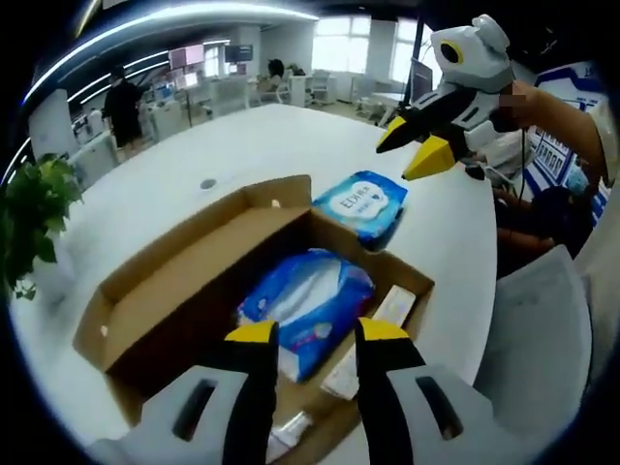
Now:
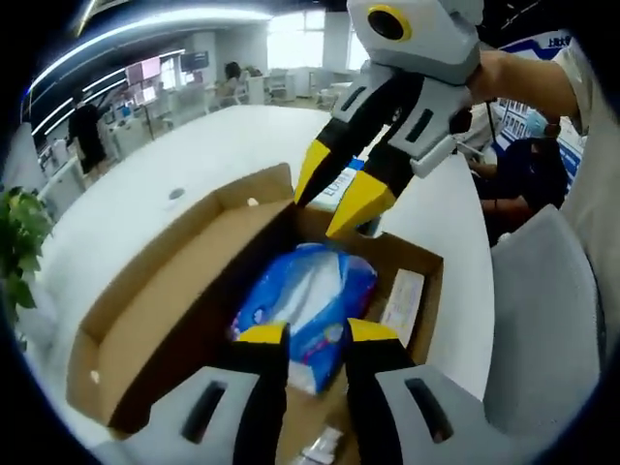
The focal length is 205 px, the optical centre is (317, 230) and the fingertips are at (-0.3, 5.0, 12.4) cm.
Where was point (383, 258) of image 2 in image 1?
[381, 272]
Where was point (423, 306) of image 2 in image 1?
[407, 324]
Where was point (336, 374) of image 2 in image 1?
[320, 368]
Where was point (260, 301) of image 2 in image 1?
[265, 292]
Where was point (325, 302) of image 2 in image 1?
[320, 303]
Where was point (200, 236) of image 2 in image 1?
[224, 226]
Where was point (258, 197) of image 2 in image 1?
[280, 200]
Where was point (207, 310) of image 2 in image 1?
[219, 291]
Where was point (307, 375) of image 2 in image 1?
[293, 363]
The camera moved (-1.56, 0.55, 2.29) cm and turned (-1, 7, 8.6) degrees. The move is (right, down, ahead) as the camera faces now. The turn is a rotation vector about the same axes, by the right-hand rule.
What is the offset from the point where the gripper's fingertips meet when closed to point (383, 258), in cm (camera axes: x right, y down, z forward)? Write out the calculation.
In image 1: (381, 272)
Lens distortion: small
With the camera's turn undone = (381, 272) rotated by (1, -7, -8.6) degrees = (359, 259)
Parallax in x = 359 − 383 = -24 px
Pixels from centre = 359 − 317 = 42 px
Depth = (focal length × move right − pixels from centre × move ahead) / parallax = (205 × (-1.56) − 42 × 2.29) / (-24) = (-319.8 − 96.18) / (-24) = -415.98 / (-24) = 17.3 cm
Right of the camera ≈ 5.8 cm
Down from the camera ≈ 2.4 cm
From the fingertips = (right, down, depth) − fingertips = (5.8, 2.4, 17.3) − (-0.3, 5.0, 12.4) = (6.1, -2.6, 4.9) cm
Between the fingers? no
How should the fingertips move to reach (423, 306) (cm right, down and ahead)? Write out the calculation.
In image 1: (407, 324)
Lens distortion: significant, but it mostly cancels in the depth
With the camera's turn undone = (407, 324) rotated by (1, -7, -8.6) degrees = (390, 304)
Parallax in x = 390 − 423 = -33 px
Pixels from centre = 390 − 317 = 73 px
Depth = (focal length × move right − pixels from centre × move ahead) / parallax = (205 × (-1.56) − 73 × 2.29) / (-33) = (-319.8 − 167.17) / (-33) = -486.97 / (-33) = 14.8 cm
Right of the camera ≈ 9.0 cm
Down from the camera ≈ 6.4 cm
From the fingertips = (right, down, depth) − fingertips = (9.0, 6.4, 14.8) − (-0.3, 5.0, 12.4) = (9.3, 1.4, 2.4) cm
Between the fingers? no
